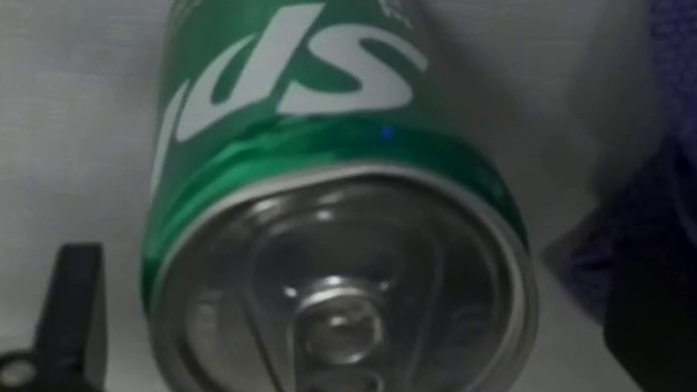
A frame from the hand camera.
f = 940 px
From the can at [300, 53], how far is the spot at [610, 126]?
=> 11.9 centimeters
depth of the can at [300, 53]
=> 14.7 centimeters
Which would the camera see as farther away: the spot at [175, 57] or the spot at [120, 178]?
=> the spot at [120, 178]
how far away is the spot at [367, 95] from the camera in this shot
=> 13.7 centimeters
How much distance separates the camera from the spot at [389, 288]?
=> 13.6 centimeters
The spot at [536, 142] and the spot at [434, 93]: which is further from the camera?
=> the spot at [536, 142]
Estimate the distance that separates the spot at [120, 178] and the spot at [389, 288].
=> 12.0 centimeters
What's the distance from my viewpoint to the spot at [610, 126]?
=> 24.3 centimeters
